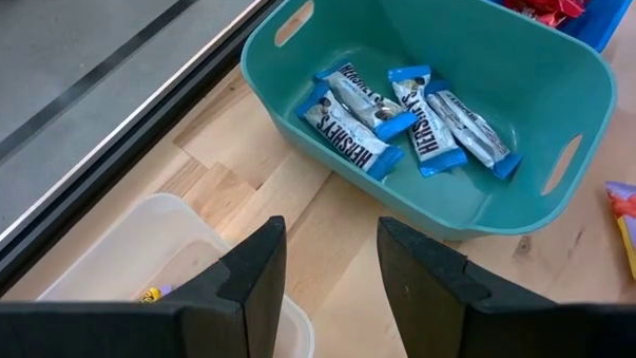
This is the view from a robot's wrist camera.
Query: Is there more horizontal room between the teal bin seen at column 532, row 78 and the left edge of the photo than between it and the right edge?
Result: yes
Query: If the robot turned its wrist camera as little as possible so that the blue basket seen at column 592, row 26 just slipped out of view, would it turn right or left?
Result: left
